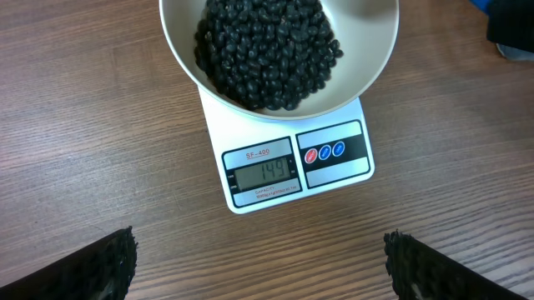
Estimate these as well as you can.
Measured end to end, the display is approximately 51mm.
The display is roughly 21mm across.
